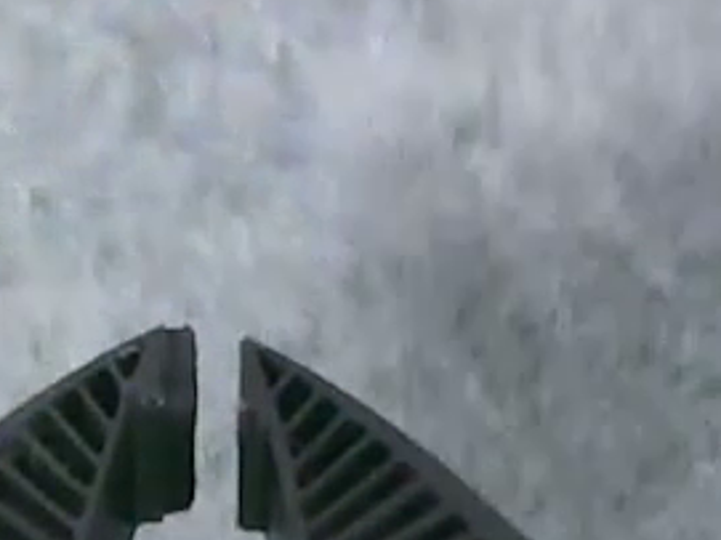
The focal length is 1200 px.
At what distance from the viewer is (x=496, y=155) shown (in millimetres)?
197

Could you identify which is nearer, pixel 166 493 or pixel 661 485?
pixel 166 493

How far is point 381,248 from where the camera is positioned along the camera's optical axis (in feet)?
0.637

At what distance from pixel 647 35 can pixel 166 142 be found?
8.3 centimetres

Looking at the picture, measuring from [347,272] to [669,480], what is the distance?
0.190 feet

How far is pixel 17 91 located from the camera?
19.9 centimetres

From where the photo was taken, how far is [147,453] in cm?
11.8

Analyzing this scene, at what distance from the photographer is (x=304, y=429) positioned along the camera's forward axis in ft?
0.389

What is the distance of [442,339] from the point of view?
0.627 feet

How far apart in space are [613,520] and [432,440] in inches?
1.14

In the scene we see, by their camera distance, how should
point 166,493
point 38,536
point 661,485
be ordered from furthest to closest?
1. point 661,485
2. point 166,493
3. point 38,536

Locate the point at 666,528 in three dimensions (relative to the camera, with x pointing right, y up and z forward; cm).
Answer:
(4.5, -3.8, 18.6)

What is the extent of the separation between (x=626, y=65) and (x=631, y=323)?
0.043 m

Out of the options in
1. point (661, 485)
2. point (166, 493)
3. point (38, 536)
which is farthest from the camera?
point (661, 485)

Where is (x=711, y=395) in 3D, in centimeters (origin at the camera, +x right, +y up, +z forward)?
(5.4, -1.9, 19.0)

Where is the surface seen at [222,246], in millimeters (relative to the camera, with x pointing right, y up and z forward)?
(-22, 4, 194)

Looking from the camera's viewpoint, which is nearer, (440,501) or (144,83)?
(440,501)

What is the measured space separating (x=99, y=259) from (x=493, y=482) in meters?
0.071

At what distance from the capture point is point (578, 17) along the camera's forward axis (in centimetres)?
20.2

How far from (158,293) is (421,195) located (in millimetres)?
46

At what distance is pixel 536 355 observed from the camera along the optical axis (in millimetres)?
191

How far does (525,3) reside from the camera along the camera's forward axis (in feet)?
0.665

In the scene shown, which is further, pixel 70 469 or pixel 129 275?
pixel 129 275
